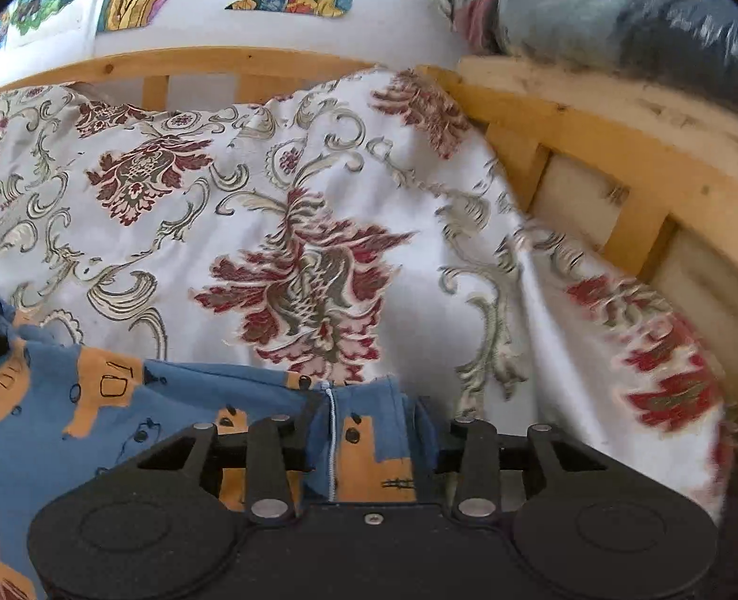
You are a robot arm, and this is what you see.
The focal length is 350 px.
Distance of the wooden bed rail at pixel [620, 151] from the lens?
9.7 in.

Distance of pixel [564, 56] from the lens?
11.7 in.

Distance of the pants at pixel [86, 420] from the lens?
4.8 in.

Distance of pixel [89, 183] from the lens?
11.7 in.

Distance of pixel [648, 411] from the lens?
3.4 in.

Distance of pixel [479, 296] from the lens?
6.6 in.

